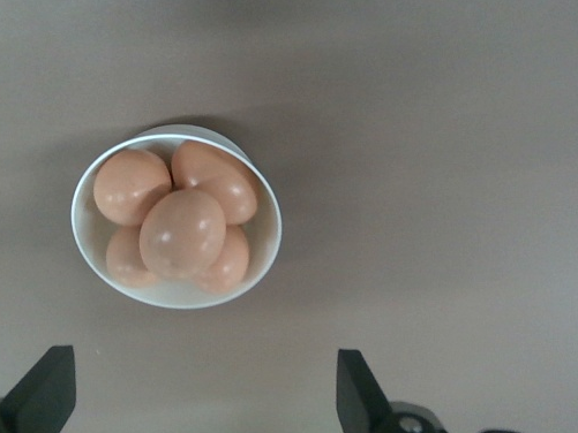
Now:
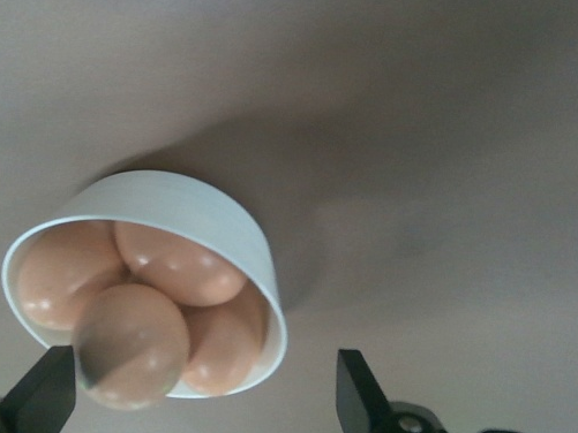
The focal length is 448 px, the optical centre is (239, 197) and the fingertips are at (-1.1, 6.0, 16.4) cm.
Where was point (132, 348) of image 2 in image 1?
[195, 228]
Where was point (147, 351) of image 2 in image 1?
[205, 234]
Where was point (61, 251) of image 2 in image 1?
[133, 165]
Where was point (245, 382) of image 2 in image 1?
[230, 292]
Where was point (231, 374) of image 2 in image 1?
[226, 282]
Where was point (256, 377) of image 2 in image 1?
[238, 289]
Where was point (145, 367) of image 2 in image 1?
[200, 246]
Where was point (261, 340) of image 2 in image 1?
[250, 260]
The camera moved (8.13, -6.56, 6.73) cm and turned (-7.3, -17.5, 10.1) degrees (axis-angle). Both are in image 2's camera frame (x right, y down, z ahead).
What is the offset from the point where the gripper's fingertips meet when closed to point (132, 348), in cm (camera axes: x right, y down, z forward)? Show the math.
Match in image 1: (195, 228)
Lens distortion: small
Corrected for the turn = (195, 228) rotated by (7.3, 17.5, -10.1) degrees = (334, 166)
Shift in x = 334 - 132 = 202 px
Pixels from centre = 334 - 239 = 95 px
Depth = (focal length * move right - pixels from centre * move ahead) / shift = (448 * 8.13 - 95 * 6.73) / 202 = (3642.24 - 639.35) / 202 = 3002.89 / 202 = 14.9 cm
Right of the camera = (x - centre x) * depth / focal length = (132 - 239) * 14.9 / 448 = -3.6 cm
Down from the camera = (y - centre y) * depth / focal length = (348 - 197) * 14.9 / 448 = 5.0 cm
From the fingertips = (right, down, depth) - fingertips = (-3.6, 5.0, 14.9) - (-1.1, 6.0, 16.4) = (-2.5, -1.0, -1.5) cm
Between the fingers? maybe
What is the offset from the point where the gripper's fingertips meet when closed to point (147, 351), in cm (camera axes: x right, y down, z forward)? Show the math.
Match in image 1: (205, 234)
Lens distortion: small
Corrected for the turn = (205, 234) rotated by (7.3, 17.5, -10.1) degrees = (345, 170)
Shift in x = 345 - 147 = 198 px
Pixels from centre = 345 - 239 = 106 px
Depth = (focal length * move right - pixels from centre * move ahead) / shift = (448 * 8.13 - 106 * 6.73) / 198 = (3642.24 - 713.38) / 198 = 2928.86 / 198 = 14.8 cm
Right of the camera = (x - centre x) * depth / focal length = (147 - 239) * 14.8 / 448 = -3.0 cm
Down from the camera = (y - centre y) * depth / focal length = (351 - 197) * 14.8 / 448 = 5.1 cm
From the fingertips = (right, down, depth) - fingertips = (-3.0, 5.1, 14.8) - (-1.1, 6.0, 16.4) = (-1.9, -0.9, -1.6) cm
Between the fingers? maybe
